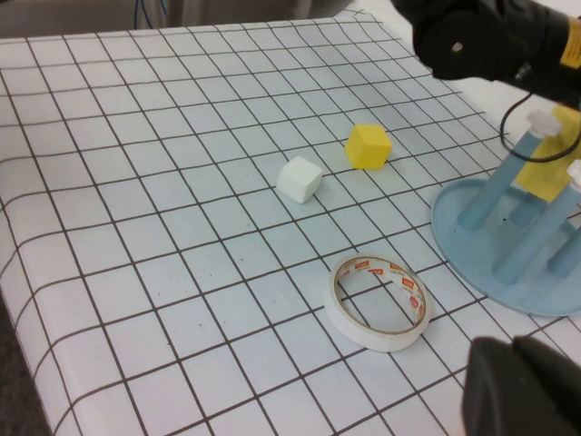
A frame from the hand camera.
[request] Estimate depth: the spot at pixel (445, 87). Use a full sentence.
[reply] The z-distance from the camera to the spot at pixel (445, 87) is 76.7 centimetres.
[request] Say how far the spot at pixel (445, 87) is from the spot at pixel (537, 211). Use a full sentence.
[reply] The Euclidean distance from the spot at pixel (445, 87) to the spot at pixel (537, 211) measures 27.0 centimetres.
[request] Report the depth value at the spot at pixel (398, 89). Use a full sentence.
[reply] The distance from the camera to the spot at pixel (398, 89) is 73.3 centimetres.
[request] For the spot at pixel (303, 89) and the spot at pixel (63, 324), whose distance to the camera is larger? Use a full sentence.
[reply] Of the spot at pixel (303, 89) and the spot at pixel (63, 324), the one farther from the camera is the spot at pixel (303, 89).
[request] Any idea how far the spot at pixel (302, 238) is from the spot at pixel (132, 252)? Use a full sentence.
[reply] Going straight from the spot at pixel (302, 238) to the spot at pixel (132, 252) covers 15.3 centimetres.
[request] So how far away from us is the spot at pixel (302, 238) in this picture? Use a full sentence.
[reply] The spot at pixel (302, 238) has a depth from the camera of 50.6 centimetres.
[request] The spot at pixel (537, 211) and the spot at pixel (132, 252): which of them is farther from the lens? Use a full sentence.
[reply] Between the spot at pixel (537, 211) and the spot at pixel (132, 252), the greater distance from the camera belongs to the spot at pixel (537, 211).
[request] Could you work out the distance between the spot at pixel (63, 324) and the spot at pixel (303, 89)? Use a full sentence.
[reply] The distance from the spot at pixel (63, 324) to the spot at pixel (303, 89) is 41.4 centimetres.
